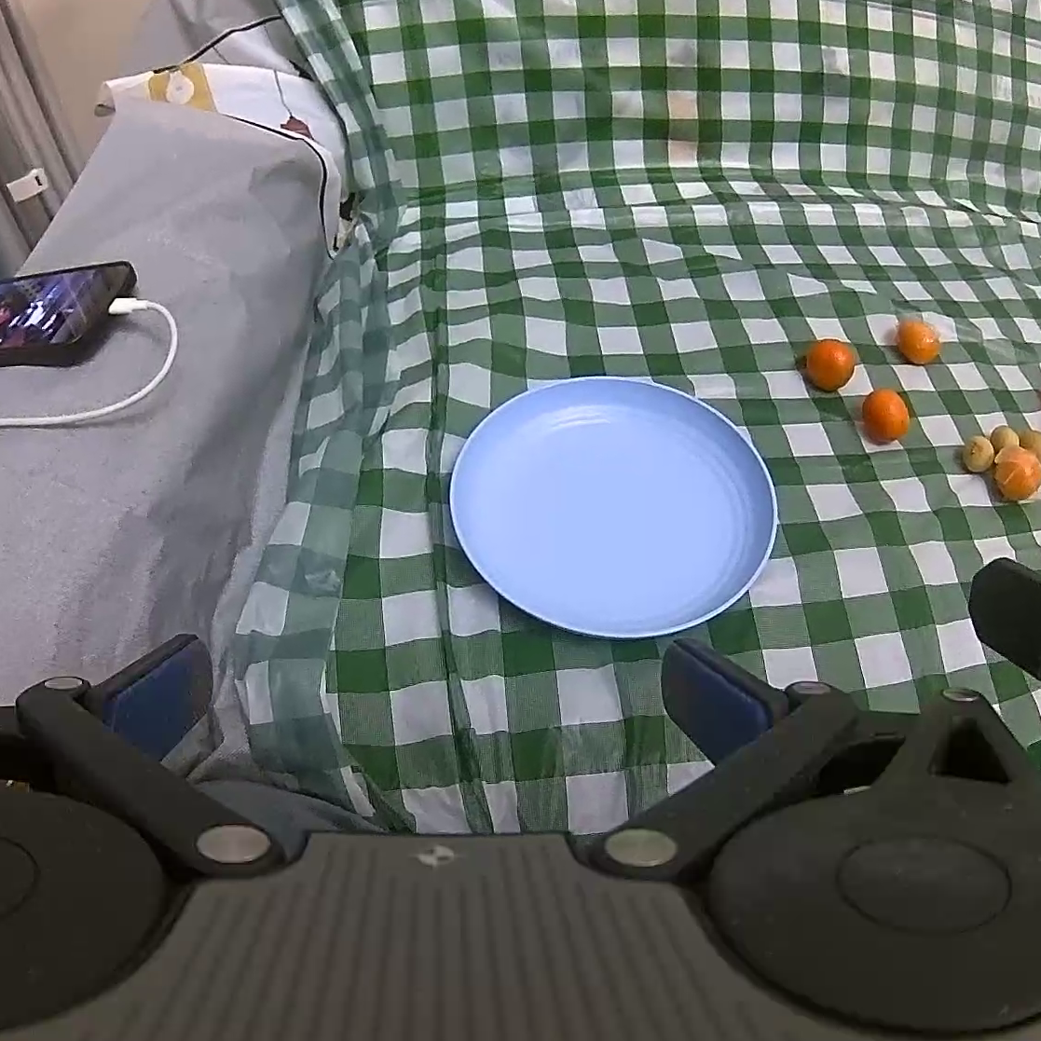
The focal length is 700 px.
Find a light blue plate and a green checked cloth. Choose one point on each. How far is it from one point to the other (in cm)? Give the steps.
Light blue plate: pixel (612, 506), depth ≈ 41.2 cm
Green checked cloth: pixel (670, 119), depth ≈ 62.3 cm
Offset across the image ≈ 40.9 cm
Depth offset = 62.3 − 41.2 = 21.1 cm
Distance = √(offset across the image² + depth offset²) = √(40.9² + 21.1²) = 46.0 cm
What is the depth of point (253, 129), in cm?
51.0
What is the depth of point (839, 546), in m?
0.371
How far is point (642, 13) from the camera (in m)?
0.550
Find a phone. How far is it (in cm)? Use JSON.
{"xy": [43, 317], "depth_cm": 33.1}
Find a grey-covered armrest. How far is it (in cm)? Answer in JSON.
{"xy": [2, 561], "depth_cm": 25.8}
